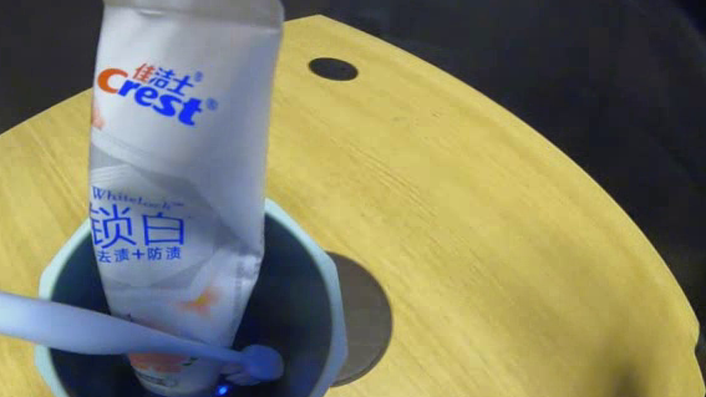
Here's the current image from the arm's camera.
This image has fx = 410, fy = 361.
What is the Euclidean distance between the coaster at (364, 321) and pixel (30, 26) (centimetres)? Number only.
37.2
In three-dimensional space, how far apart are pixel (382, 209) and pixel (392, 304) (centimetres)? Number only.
9.2
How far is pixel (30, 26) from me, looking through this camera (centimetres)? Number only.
22.9
